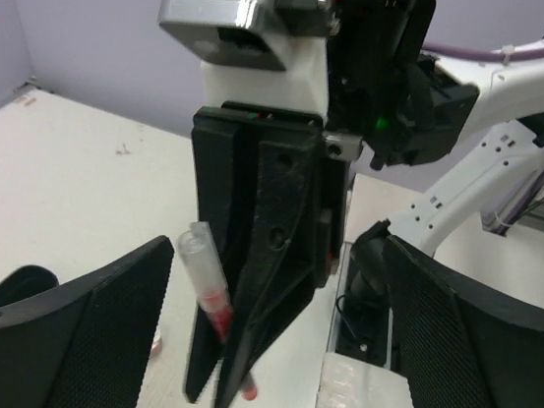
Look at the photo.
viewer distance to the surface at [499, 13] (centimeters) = 53.5
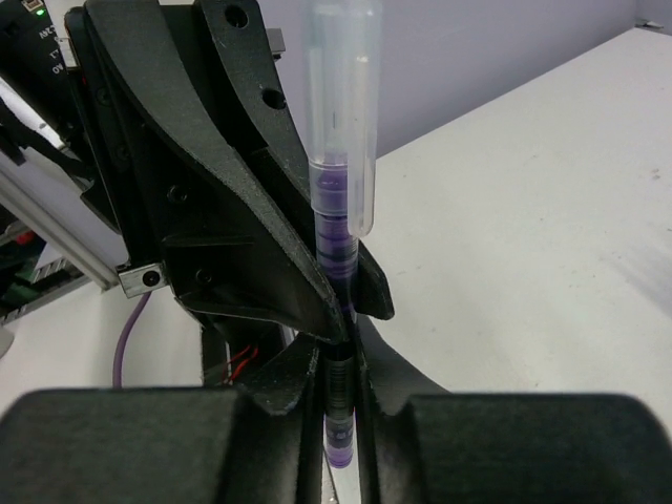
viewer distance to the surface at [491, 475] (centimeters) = 3.0
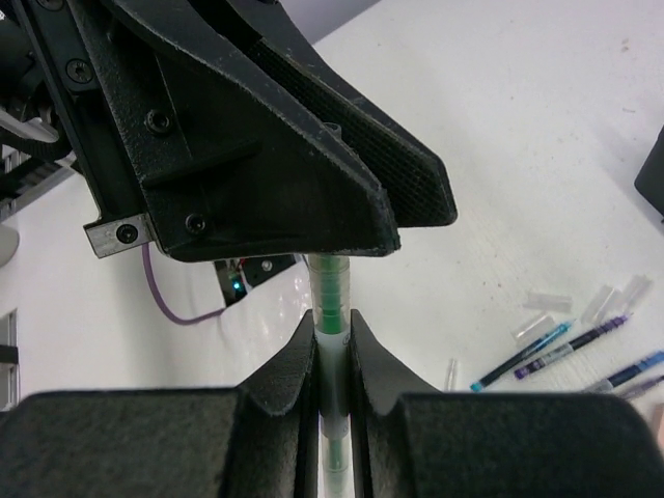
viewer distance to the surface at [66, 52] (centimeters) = 11.5
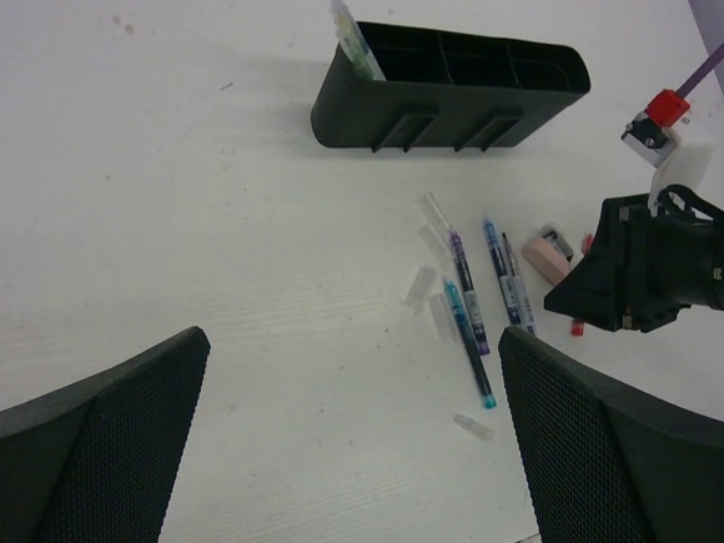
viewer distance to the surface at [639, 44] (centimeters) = 65.7
